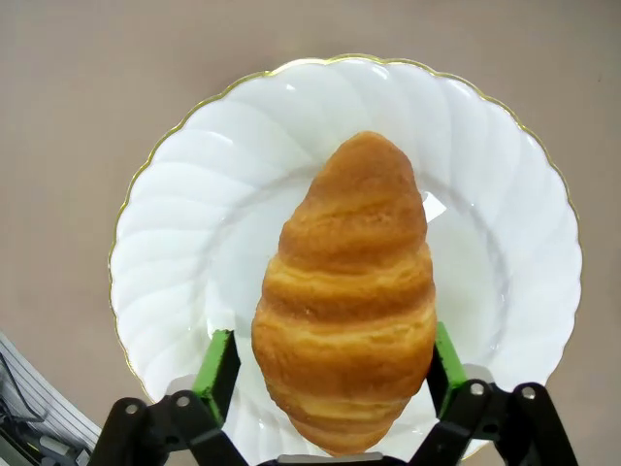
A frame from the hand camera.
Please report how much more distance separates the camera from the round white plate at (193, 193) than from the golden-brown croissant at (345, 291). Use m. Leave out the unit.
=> 0.025
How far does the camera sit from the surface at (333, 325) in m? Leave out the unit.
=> 0.105
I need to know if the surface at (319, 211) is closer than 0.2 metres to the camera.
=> yes
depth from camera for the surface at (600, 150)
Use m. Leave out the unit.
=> 0.122
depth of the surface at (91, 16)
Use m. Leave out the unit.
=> 0.117
